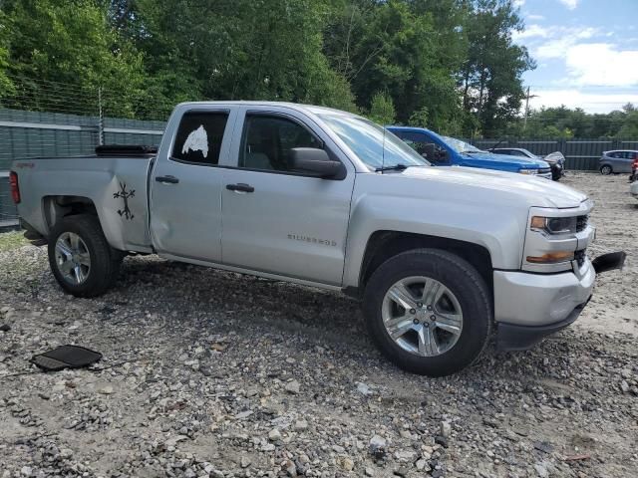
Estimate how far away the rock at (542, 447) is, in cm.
303.9
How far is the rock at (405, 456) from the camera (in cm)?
291.6
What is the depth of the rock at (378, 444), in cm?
299.7
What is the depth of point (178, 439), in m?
2.98
